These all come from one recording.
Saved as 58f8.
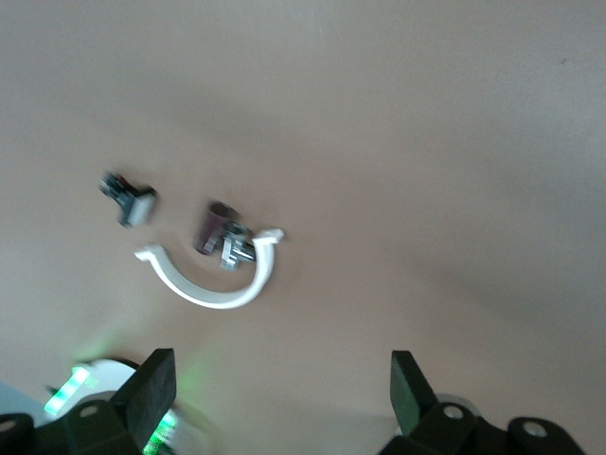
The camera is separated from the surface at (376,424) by 0.523 m.
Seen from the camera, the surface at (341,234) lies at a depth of 0.409 m.
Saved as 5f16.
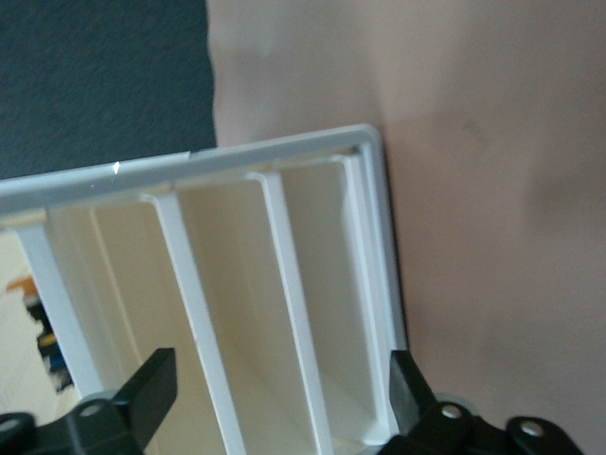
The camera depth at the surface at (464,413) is 0.104 m.
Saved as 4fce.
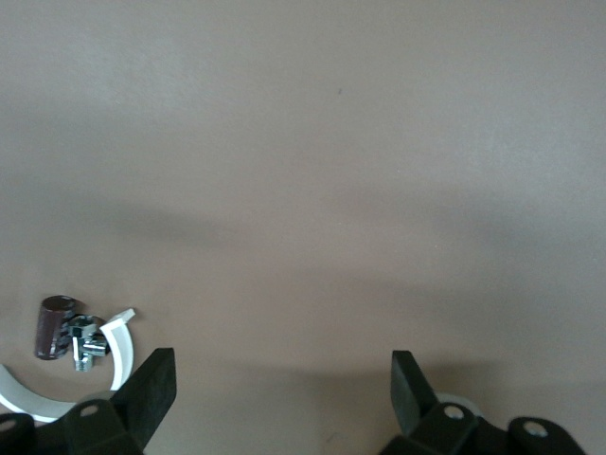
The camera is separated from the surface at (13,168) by 0.350 m.
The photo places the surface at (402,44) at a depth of 0.321 m.
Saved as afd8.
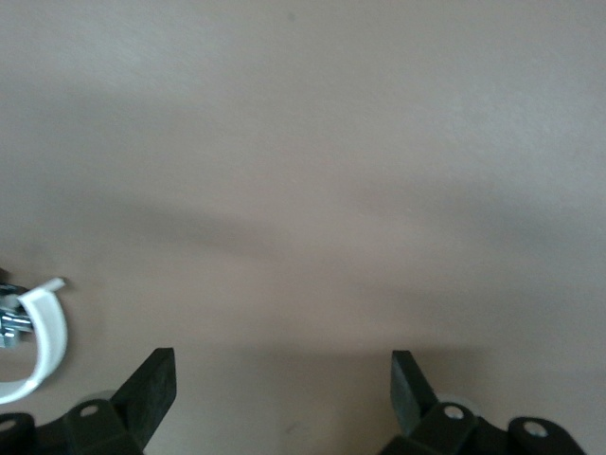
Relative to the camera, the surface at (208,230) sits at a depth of 0.320 m.
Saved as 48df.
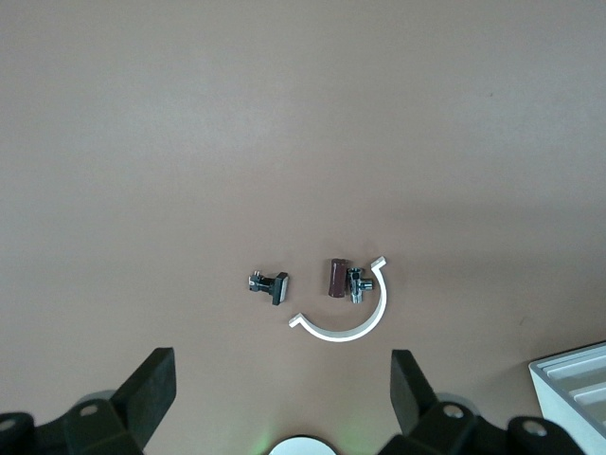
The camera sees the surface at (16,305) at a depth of 0.674 m.
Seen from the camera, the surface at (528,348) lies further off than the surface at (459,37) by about 0.090 m.
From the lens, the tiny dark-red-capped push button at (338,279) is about 0.608 m away.
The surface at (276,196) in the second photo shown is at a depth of 0.242 m.
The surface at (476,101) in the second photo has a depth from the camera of 0.195 m.
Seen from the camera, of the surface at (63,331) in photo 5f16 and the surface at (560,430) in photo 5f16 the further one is the surface at (63,331) in photo 5f16.
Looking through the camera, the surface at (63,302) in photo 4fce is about 0.376 m away.
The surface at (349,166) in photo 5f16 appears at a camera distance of 0.266 m.
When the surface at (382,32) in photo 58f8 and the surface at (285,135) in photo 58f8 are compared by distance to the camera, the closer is the surface at (382,32) in photo 58f8.
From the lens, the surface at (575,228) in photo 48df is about 0.595 m away.
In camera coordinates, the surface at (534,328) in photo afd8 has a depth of 0.338 m.
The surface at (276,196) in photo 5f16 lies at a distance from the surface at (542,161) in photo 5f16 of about 0.149 m.
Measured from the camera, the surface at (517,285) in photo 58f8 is 0.384 m away.
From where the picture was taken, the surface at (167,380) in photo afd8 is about 0.144 m away.
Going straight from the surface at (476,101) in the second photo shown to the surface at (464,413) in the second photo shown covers 0.158 m.
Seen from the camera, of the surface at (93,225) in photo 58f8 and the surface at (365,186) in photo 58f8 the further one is the surface at (93,225) in photo 58f8.
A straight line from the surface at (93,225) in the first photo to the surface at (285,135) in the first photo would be 0.301 m long.
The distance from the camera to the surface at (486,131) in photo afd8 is 0.290 m.
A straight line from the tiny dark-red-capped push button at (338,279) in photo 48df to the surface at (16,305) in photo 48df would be 0.597 m long.
